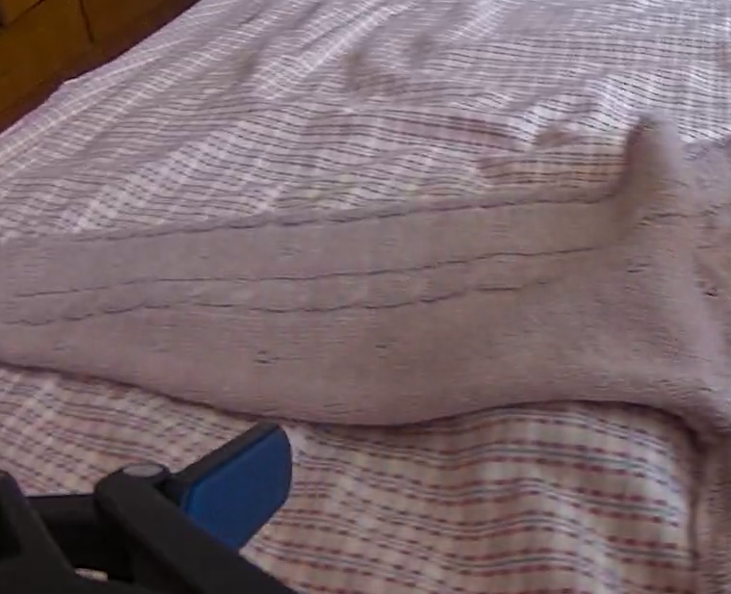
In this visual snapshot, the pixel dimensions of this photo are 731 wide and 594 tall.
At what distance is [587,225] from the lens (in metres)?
0.296

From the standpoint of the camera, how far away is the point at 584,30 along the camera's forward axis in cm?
48.7

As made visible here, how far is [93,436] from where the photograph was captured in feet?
0.825

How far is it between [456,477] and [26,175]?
0.381 m

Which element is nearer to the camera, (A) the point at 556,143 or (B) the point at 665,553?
(B) the point at 665,553

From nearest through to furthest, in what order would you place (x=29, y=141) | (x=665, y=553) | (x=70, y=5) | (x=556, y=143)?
(x=665, y=553) → (x=556, y=143) → (x=29, y=141) → (x=70, y=5)

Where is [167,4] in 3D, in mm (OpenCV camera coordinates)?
(-710, -964, 2225)

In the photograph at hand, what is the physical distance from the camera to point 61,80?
1.888 meters

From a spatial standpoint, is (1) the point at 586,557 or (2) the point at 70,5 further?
(2) the point at 70,5

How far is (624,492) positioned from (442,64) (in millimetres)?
346

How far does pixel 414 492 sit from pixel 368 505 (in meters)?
0.015

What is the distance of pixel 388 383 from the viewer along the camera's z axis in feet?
0.809

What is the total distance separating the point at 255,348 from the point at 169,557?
20.0 centimetres

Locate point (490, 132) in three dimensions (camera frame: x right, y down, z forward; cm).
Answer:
(6.7, -9.0, 37.9)

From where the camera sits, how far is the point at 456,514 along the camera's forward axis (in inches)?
8.14

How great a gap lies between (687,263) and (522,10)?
37.2 centimetres

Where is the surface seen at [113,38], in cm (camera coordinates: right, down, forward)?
(-82.1, -78.1, 204.5)

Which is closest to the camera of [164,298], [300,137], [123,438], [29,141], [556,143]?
[123,438]

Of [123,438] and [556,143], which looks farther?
[556,143]

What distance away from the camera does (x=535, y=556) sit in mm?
181

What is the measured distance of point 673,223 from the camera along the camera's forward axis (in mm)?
248

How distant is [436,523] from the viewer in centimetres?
20.4

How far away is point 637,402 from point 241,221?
0.708 ft
